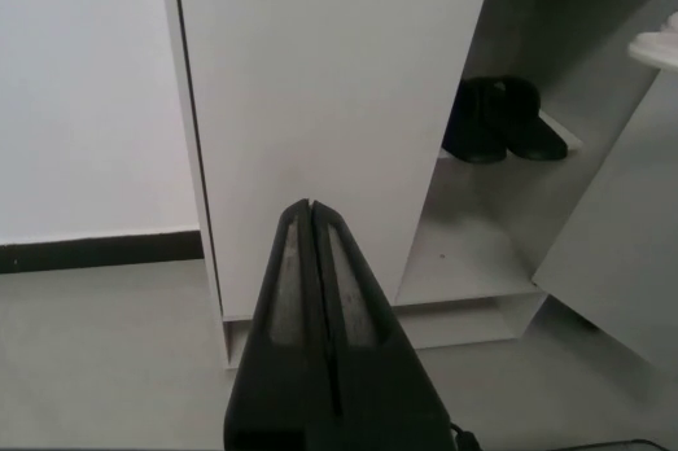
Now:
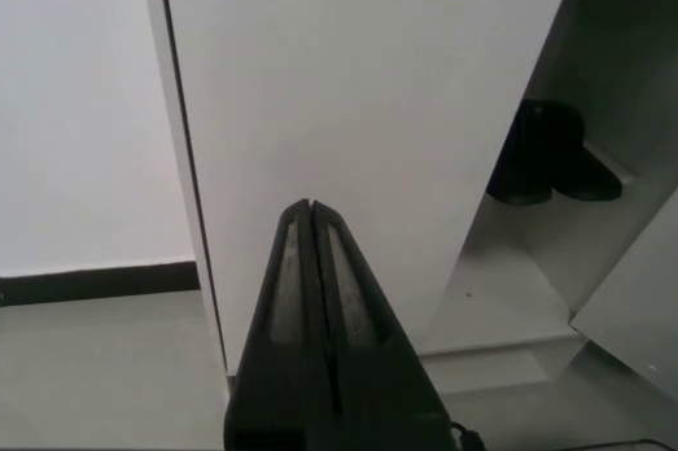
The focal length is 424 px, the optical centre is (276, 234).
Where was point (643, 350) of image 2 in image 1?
[589, 295]
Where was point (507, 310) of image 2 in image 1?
[475, 267]
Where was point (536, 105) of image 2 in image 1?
[495, 81]
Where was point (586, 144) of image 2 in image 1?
[541, 114]
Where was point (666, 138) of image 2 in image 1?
[602, 105]
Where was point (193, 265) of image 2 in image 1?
[193, 233]
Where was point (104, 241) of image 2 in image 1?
[111, 210]
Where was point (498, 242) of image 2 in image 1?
[470, 211]
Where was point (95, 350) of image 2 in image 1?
[103, 310]
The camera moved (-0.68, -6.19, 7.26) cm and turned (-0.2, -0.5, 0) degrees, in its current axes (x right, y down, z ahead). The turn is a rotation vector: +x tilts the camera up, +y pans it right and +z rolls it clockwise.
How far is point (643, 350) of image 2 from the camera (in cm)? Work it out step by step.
Match in image 1: (589, 295)
Lens distortion: small
With the camera's turn undone = (589, 295) rotated by (0.2, 0.5, 0) degrees = (595, 294)
Disparity in y = 294 − 350 = -56 px
Pixels from centre = 294 − 234 = 60 px
Depth = (focal length × move down − pixels from centre × move ahead) ÷ disparity = (424 × (-6.19) − 60 × 7.26) ÷ (-56) = (-2624.56 − 435.6) ÷ (-56) = -3060.16 ÷ (-56) = 54.6 cm
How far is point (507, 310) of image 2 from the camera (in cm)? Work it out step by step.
Match in image 1: (475, 267)
Lens distortion: small
With the camera's turn undone = (475, 267) rotated by (0.2, 0.5, 0) degrees = (479, 266)
Disparity in y = 266 − 310 = -44 px
Pixels from centre = 266 − 234 = 32 px
Depth = (focal length × move down − pixels from centre × move ahead) ÷ disparity = (424 × (-6.19) − 32 × 7.26) ÷ (-44) = (-2624.56 − 232.32) ÷ (-44) = -2856.88 ÷ (-44) = 64.9 cm
